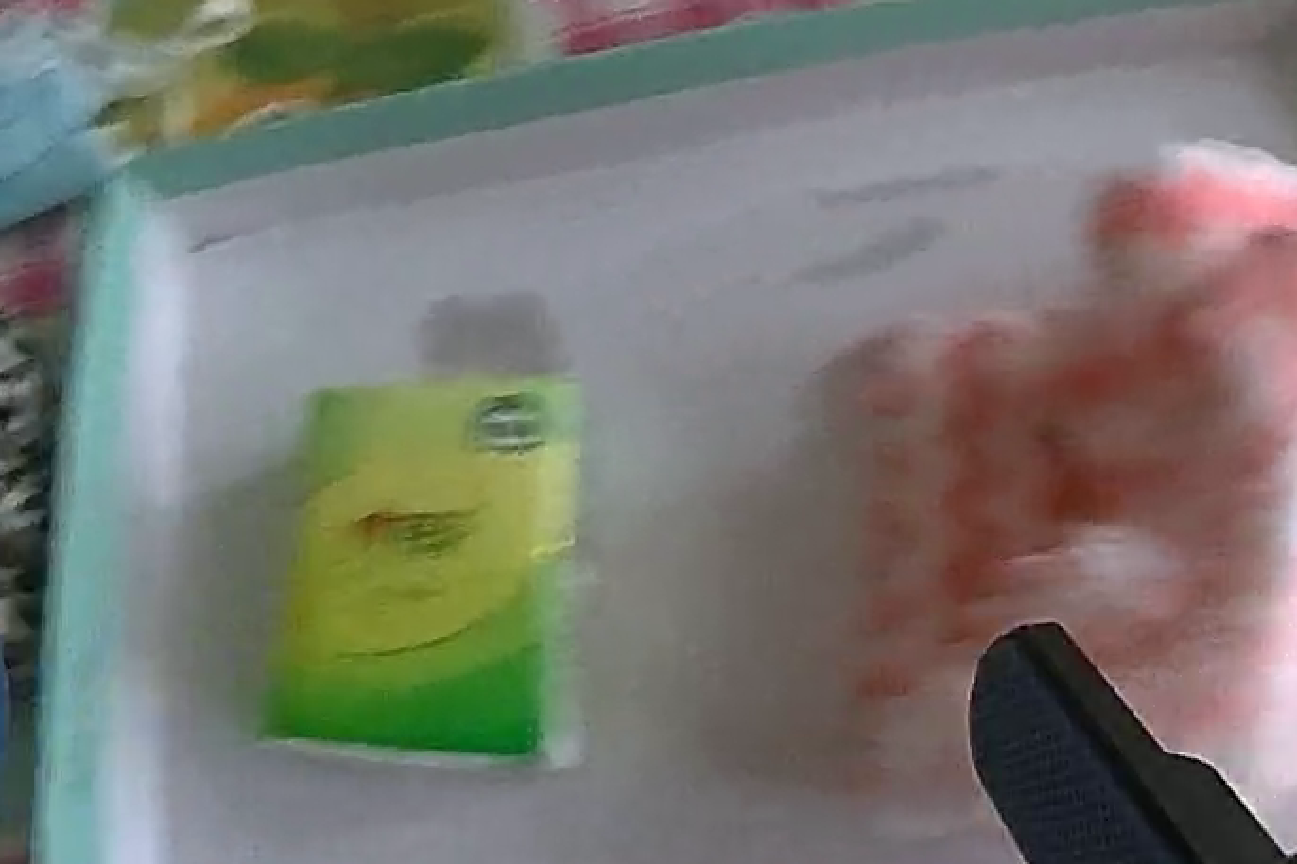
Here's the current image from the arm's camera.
Would turning the camera right reduce the error in centring the green tissue pack at (432, 562)?
=> No
If you counted objects on each side of the photo's vertical midline, which side's count, left or right, would include the fluffy pink cloth at (1178, 445)?
=> Right
